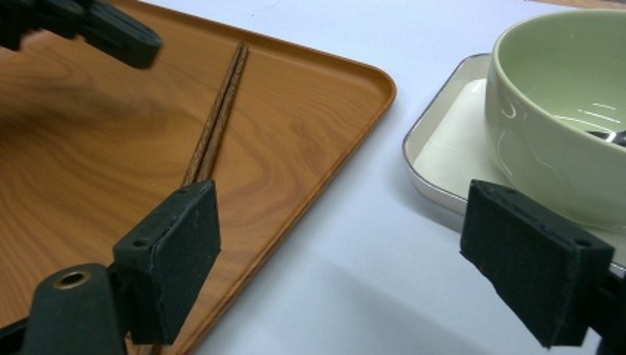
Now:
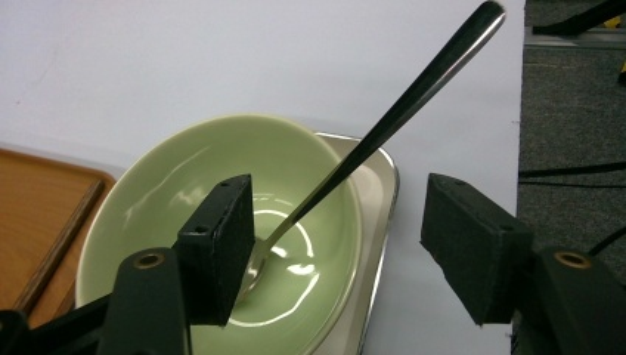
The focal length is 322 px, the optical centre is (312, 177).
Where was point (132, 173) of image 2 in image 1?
[518, 28]
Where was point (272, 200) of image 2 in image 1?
[588, 115]
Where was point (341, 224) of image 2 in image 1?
out of view
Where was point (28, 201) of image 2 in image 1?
[280, 77]
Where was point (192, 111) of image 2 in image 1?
[442, 53]
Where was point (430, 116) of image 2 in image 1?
out of view
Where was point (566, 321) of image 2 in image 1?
on the gripper
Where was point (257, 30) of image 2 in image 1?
[495, 15]
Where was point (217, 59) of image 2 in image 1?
[459, 26]
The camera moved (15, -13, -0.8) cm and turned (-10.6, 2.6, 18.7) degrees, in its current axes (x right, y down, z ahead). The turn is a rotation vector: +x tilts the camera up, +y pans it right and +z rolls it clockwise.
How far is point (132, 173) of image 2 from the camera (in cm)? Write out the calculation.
Match in image 1: (518, 28)
Lens distortion: small
Corrected for the turn = (518, 28) rotated by (10.6, -2.6, -18.7) degrees = (449, -112)
Shift in x = 449 - 132 = 317 px
Pixels from centre = 449 - 312 = 137 px
Depth = (focal length * move right - pixels from centre * move ahead) / shift = (322 * 15 - 137 * (-0.8)) / 317 = (4830 - (-109.6)) / 317 = 4939.6 / 317 = 15.6 cm
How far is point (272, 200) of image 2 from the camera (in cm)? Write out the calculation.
Match in image 1: (588, 115)
Lens distortion: small
Corrected for the turn = (588, 115) rotated by (10.6, -2.6, -18.7) degrees = (539, -34)
Shift in x = 539 - 272 = 267 px
Pixels from centre = 539 - 312 = 227 px
Depth = (focal length * move right - pixels from centre * move ahead) / shift = (322 * 15 - 227 * (-0.8)) / 267 = (4830 - (-181.6)) / 267 = 5011.6 / 267 = 18.8 cm
